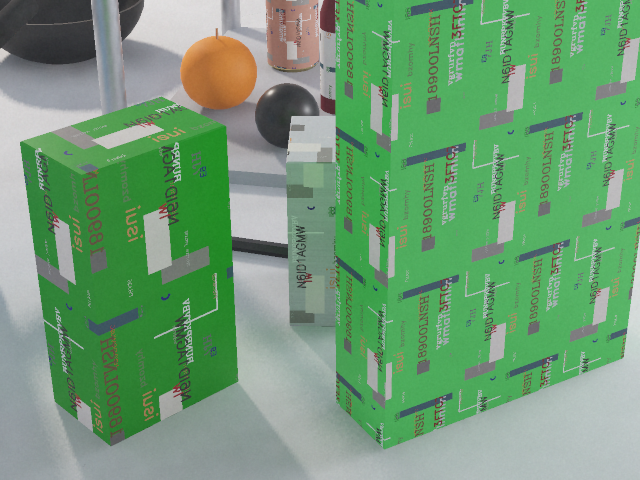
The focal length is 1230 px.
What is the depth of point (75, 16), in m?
1.397
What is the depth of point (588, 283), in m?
0.765
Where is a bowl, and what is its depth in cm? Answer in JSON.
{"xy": [65, 36], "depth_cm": 125.0}
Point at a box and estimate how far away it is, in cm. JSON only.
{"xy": [134, 263], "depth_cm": 69.8}
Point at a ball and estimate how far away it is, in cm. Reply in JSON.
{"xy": [281, 111], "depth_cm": 105.0}
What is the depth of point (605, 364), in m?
0.808
